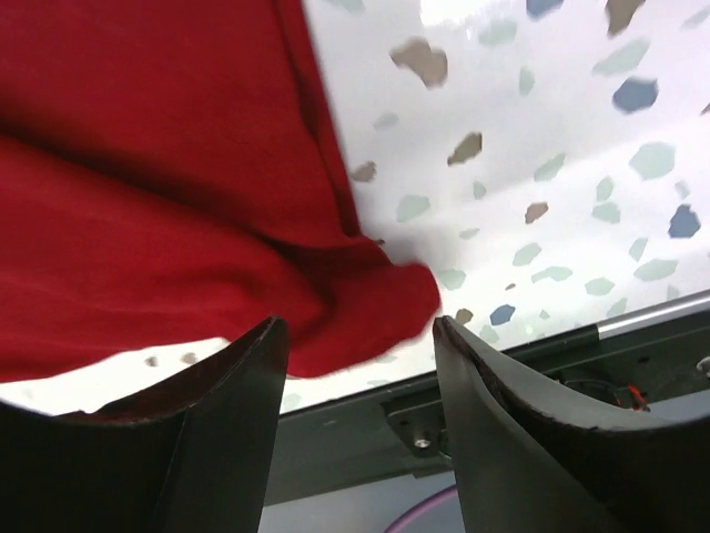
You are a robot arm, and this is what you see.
the depth at pixel column 474, row 349 in millimeters? Reply in plain English.
=> That's 110 millimetres.
Compared with pixel column 182, row 406, is pixel column 6, row 161 farther from the camera?
=> Yep
Judge whether pixel column 629, row 243 lies more than 100 millimetres away from the camera.
=> Yep
Between pixel column 464, row 181 and pixel column 427, row 60, which is at greater depth? Reply in plain English.
=> My answer is pixel column 464, row 181.
Estimate depth: pixel column 24, row 403. [millimeters] Reply in plain English.
=> 255 millimetres from the camera.
